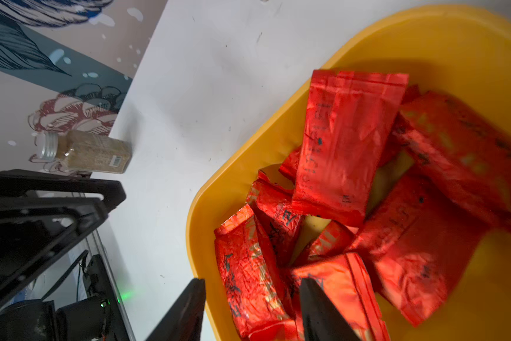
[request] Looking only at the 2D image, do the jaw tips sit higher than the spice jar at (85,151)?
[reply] no
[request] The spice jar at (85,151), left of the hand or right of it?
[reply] left
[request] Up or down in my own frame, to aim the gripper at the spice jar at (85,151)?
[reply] down
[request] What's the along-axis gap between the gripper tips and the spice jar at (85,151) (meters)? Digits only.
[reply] 0.236
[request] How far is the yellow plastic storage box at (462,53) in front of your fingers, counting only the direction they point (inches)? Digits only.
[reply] 2.5
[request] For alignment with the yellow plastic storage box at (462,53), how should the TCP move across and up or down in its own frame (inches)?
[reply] 4.6 to the right and 3.7 up
